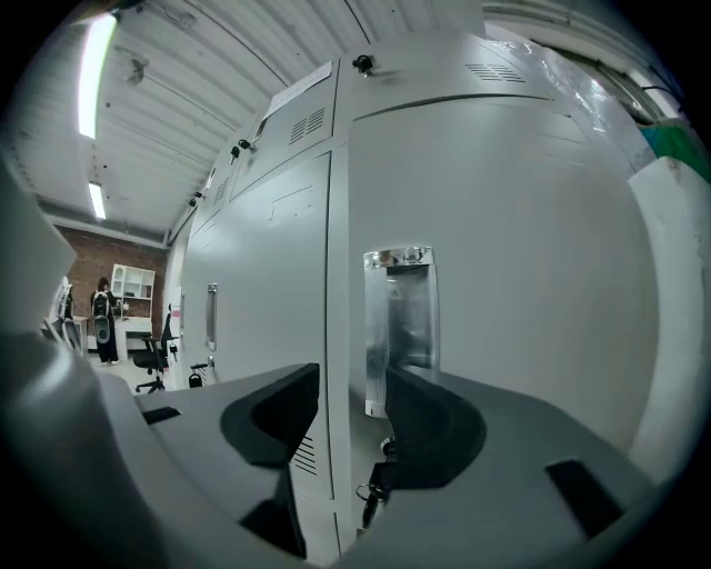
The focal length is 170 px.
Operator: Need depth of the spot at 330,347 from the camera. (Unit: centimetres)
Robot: approximately 13.4 centimetres
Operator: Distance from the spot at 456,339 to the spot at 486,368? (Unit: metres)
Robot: approximately 0.040 metres
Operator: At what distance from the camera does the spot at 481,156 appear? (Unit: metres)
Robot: approximately 0.091 metres
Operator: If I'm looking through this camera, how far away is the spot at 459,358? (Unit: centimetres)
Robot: approximately 9.9 centimetres
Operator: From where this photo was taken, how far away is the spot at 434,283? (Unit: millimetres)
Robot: approximately 95 millimetres
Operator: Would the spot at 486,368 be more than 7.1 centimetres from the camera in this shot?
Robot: yes
